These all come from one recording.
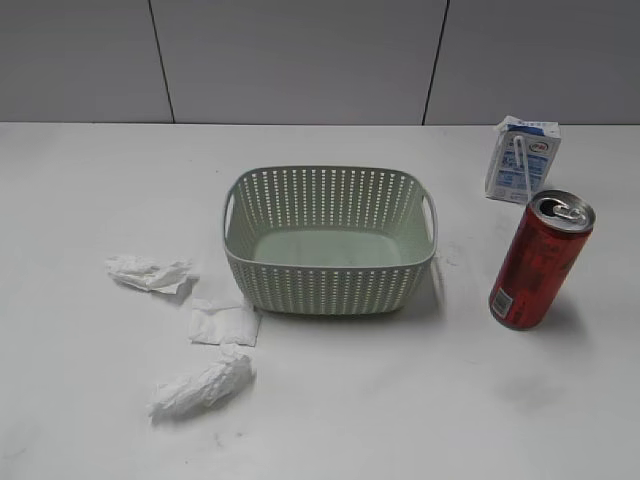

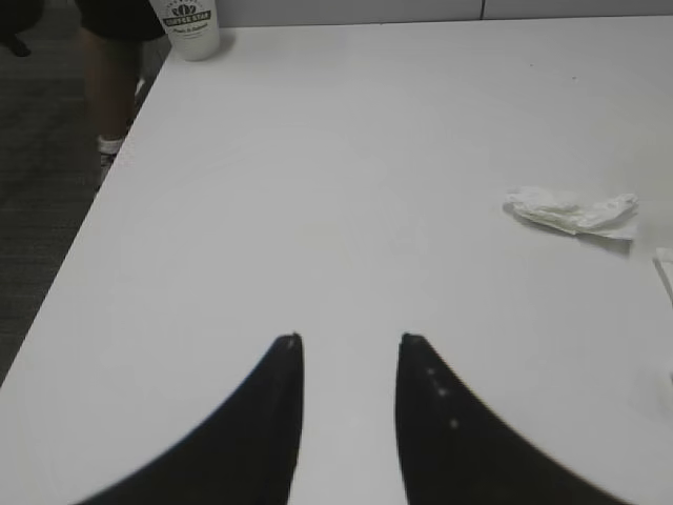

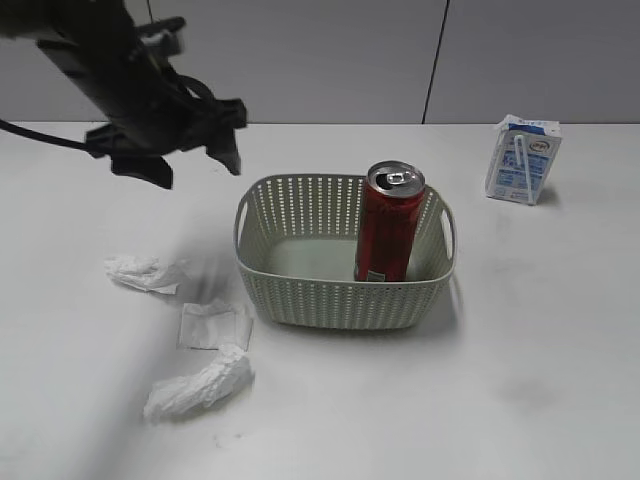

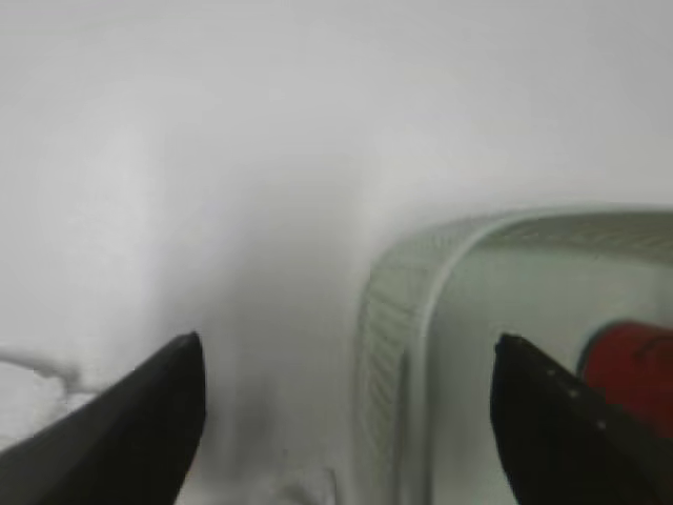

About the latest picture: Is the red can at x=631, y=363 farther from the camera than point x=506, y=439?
yes
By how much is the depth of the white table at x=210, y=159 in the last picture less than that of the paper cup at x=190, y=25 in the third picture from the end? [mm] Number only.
375
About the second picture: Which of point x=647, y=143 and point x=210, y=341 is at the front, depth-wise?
point x=210, y=341
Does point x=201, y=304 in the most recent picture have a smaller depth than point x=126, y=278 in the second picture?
yes
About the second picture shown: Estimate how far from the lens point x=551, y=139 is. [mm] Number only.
512
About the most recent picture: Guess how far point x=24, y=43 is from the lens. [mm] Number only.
194
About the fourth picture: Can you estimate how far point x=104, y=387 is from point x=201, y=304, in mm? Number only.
48
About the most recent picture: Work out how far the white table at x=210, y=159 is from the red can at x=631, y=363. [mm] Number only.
203
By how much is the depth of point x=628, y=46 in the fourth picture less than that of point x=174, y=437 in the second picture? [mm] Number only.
79
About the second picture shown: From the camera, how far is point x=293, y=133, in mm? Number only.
535
